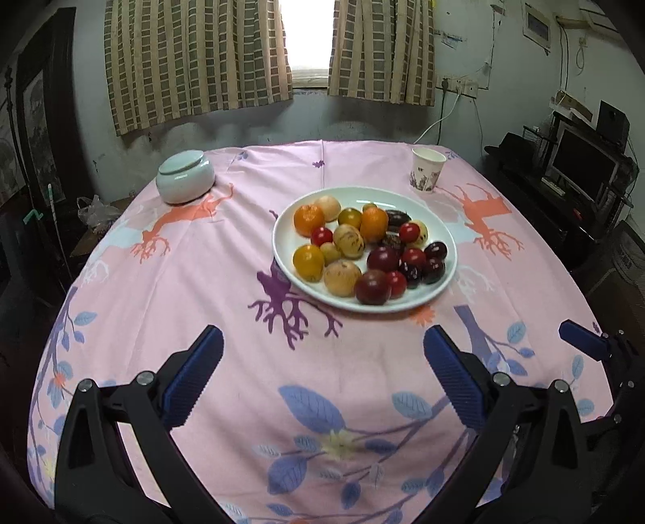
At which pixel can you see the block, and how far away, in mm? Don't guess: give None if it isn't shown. None
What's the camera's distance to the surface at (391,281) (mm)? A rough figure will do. 265
